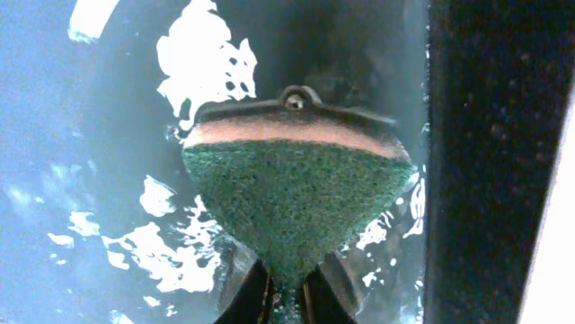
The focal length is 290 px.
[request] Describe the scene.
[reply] A dark gripper at the bottom edge pinches a fan-shaped, dark green, sponge-like piece with a pinkish edge. Behind it is a shiny, wet-looking blue-grey surface with bright white patches that could be glare or suds. A dark speckled band runs down the right side, with a pale area beyond it.
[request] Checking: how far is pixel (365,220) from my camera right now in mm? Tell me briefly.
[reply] Somewhere near 81 millimetres.
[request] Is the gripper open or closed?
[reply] Closed, pinching something.
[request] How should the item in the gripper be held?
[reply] Firmly, by its narrow pinched end.
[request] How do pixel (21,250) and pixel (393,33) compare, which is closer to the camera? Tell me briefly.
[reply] Pixel (393,33) is closer.
